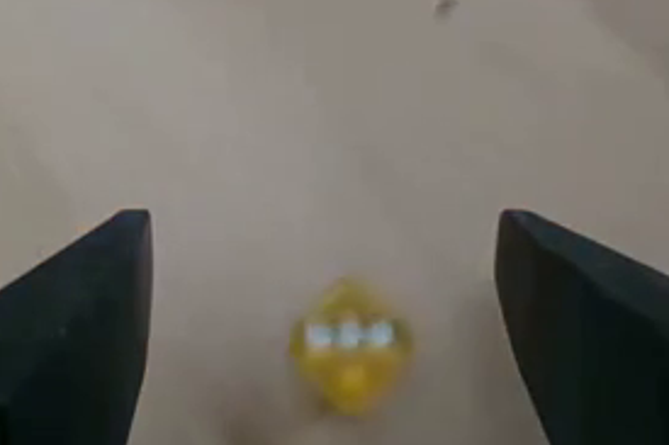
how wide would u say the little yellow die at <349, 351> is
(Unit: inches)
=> 0.7
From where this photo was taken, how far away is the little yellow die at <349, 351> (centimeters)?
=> 11.7
